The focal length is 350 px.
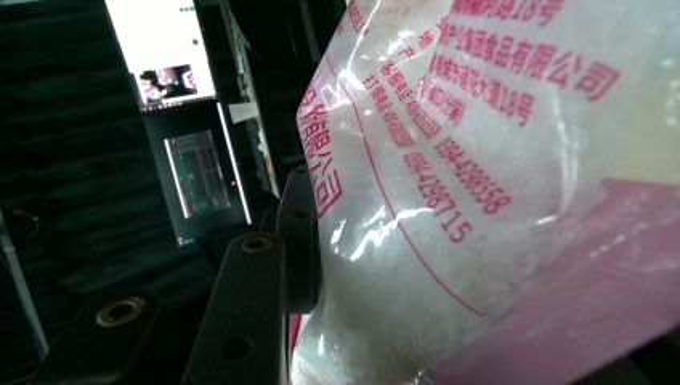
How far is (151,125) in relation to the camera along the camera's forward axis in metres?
1.63

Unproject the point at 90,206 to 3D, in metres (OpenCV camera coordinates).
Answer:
(-1.530, 0.081, 2.118)

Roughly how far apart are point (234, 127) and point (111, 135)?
37.49 inches

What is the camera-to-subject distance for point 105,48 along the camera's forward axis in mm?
2001

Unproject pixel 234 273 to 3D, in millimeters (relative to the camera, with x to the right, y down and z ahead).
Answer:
(-21, 16, 71)

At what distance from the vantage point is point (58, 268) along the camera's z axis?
213.0 centimetres

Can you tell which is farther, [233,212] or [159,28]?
[233,212]

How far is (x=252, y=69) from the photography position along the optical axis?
1.14 meters

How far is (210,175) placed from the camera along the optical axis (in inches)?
68.09

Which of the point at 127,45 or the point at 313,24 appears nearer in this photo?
the point at 313,24

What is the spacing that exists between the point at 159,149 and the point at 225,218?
459 millimetres

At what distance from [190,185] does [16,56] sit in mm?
1294

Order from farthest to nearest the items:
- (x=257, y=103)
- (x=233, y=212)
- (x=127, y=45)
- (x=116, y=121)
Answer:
(x=116, y=121), (x=233, y=212), (x=127, y=45), (x=257, y=103)

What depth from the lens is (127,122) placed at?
208.5cm

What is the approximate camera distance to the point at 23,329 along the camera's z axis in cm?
214.3

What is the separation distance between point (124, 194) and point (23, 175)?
0.54 metres

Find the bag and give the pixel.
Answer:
(499, 183)

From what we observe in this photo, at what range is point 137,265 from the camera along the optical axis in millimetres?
2225
